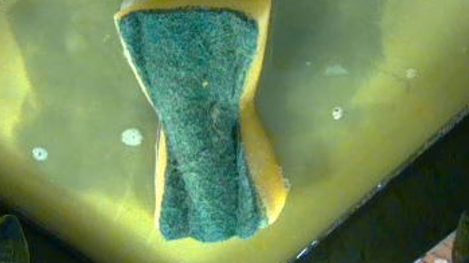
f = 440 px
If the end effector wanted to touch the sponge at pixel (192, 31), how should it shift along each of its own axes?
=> 1.4 cm left, then 2.9 cm up, then 5.5 cm forward
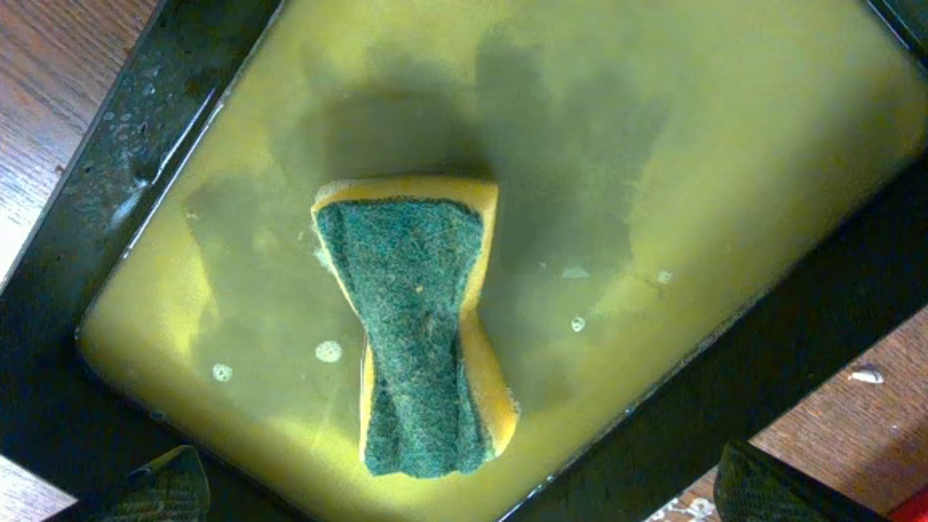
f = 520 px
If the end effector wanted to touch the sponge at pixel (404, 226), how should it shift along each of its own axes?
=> 1.4 cm left, then 2.8 cm up, then 5.6 cm forward
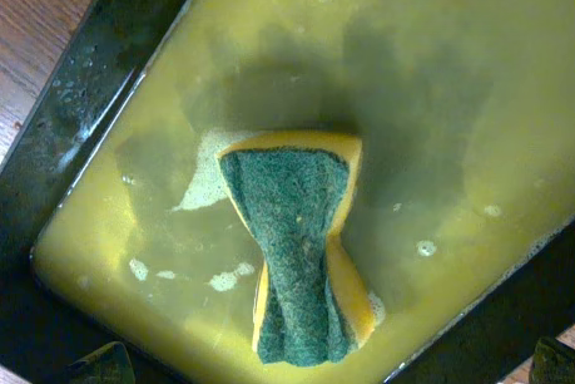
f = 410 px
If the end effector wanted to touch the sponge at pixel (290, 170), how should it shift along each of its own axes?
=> 1.4 cm left, then 2.7 cm up, then 5.9 cm forward
